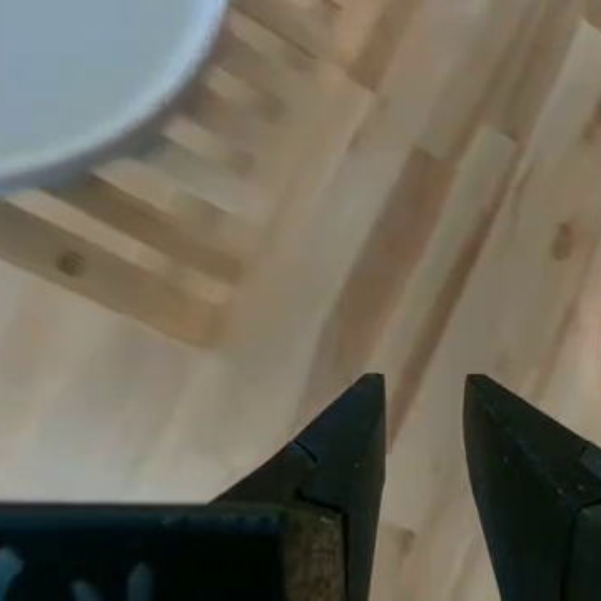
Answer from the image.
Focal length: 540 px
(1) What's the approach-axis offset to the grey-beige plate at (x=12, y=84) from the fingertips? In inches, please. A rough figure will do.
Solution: 4
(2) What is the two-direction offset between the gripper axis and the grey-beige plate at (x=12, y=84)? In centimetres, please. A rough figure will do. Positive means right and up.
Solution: (-13, 6)
